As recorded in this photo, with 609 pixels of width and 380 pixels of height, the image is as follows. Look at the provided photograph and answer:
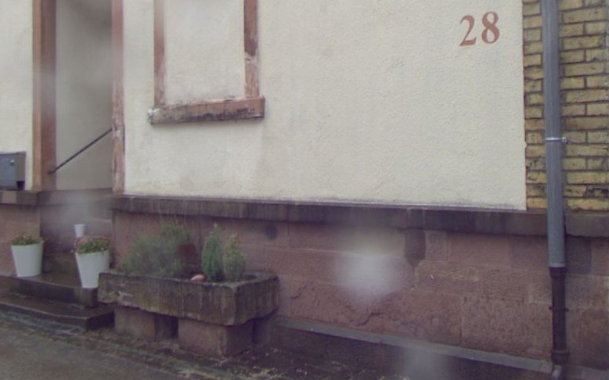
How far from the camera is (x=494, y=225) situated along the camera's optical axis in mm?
5192

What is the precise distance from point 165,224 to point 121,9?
2.26m

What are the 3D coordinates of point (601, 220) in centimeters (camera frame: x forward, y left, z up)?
(472, -176, -17)

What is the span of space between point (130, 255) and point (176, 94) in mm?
1520

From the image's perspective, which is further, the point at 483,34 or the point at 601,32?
the point at 483,34

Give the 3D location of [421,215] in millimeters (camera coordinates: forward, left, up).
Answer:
(5488, -812, -164)

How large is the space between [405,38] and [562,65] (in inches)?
48.6

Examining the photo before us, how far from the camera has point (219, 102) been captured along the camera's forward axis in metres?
6.76

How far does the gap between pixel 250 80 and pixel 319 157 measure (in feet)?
3.11

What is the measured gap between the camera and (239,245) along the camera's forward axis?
6635 millimetres

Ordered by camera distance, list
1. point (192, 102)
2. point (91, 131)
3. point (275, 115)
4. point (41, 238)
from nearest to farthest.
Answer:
point (275, 115) → point (192, 102) → point (41, 238) → point (91, 131)

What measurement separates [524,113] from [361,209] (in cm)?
137

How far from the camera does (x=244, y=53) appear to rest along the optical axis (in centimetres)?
666

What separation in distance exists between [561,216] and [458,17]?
1.51 m

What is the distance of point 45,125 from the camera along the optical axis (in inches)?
339

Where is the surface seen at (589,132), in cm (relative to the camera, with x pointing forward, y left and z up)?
(481, -174, 34)

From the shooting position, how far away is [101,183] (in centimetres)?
922

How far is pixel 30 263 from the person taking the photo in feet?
27.5

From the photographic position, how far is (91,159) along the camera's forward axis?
920cm

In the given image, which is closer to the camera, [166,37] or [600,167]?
[600,167]

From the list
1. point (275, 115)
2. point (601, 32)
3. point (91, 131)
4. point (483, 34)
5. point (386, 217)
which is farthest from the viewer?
point (91, 131)

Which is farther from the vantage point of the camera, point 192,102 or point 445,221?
point 192,102

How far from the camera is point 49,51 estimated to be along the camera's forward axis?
864cm
